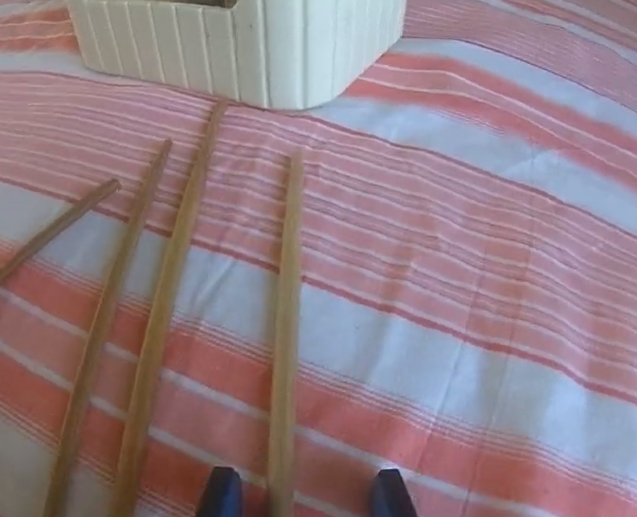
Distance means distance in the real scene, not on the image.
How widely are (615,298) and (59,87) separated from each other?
0.929 ft

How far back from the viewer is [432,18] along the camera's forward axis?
0.287 m

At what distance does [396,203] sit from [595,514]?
12.5 centimetres

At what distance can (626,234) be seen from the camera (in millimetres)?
179

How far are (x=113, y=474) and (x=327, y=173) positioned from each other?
0.130 meters

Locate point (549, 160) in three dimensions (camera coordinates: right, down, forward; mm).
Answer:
(102, -47, 202)

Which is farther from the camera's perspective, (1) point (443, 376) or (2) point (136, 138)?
(2) point (136, 138)

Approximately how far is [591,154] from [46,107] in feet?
0.893

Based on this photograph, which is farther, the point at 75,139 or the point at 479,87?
the point at 479,87

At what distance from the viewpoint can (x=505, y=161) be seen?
0.199m

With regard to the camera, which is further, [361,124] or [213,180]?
[361,124]

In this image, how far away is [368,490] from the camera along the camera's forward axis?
0.117m

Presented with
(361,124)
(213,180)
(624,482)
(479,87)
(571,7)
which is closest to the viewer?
(624,482)

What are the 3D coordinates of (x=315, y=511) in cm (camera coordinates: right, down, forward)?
(-0.1, 6.4, 11.3)

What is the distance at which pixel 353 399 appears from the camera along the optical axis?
0.134m

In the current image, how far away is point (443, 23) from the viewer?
283mm

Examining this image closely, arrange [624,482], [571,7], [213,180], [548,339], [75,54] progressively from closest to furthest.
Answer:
1. [624,482]
2. [548,339]
3. [213,180]
4. [75,54]
5. [571,7]

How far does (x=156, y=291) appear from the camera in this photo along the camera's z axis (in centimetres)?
15.0

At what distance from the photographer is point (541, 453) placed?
123 mm

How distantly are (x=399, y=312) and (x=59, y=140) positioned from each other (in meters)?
0.172

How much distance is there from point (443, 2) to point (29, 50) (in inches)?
11.03

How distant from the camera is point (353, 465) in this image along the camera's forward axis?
0.121m

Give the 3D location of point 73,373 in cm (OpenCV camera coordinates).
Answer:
(-7.5, 3.3, 13.4)
